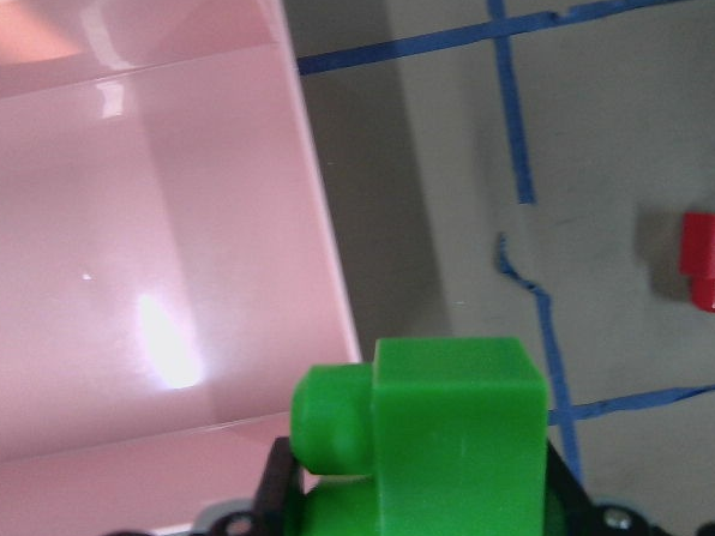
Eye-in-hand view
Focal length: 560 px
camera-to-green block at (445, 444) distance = 0.121 meters
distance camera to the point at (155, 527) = 0.266 meters
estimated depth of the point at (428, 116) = 0.316 meters
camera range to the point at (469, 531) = 0.125 meters
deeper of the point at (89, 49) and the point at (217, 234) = The point at (217, 234)
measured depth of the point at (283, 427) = 0.334 meters
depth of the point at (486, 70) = 0.312 meters
